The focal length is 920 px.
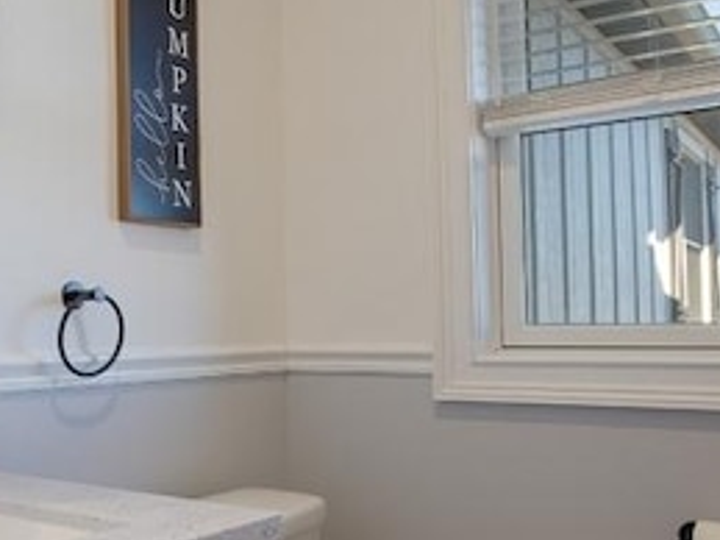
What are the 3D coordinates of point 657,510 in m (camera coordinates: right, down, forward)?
(0.55, 0.45, 1.77)

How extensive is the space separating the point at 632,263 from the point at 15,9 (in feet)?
4.14

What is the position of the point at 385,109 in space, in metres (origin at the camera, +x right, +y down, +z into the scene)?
(0.04, -0.34, 2.09)

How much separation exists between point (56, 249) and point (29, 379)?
0.24m

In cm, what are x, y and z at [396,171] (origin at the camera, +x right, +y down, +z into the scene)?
(7, -20, 206)

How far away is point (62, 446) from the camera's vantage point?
1517mm

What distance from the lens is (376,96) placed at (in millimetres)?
2097

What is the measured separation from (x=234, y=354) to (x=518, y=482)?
641mm

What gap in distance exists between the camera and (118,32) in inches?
68.0

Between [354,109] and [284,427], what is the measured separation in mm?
731

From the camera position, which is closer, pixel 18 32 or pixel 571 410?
pixel 18 32

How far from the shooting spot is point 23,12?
1.54 m

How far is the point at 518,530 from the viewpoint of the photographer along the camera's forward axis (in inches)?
74.1

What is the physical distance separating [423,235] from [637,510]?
2.27 ft

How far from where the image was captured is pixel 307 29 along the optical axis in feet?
7.22

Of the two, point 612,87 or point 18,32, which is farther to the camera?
point 612,87

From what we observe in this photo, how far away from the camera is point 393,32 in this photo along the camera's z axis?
2090 mm

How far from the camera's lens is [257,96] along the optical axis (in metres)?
2.13

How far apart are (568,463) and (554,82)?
0.77 meters

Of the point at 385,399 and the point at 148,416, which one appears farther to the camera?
the point at 385,399

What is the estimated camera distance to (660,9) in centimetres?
195
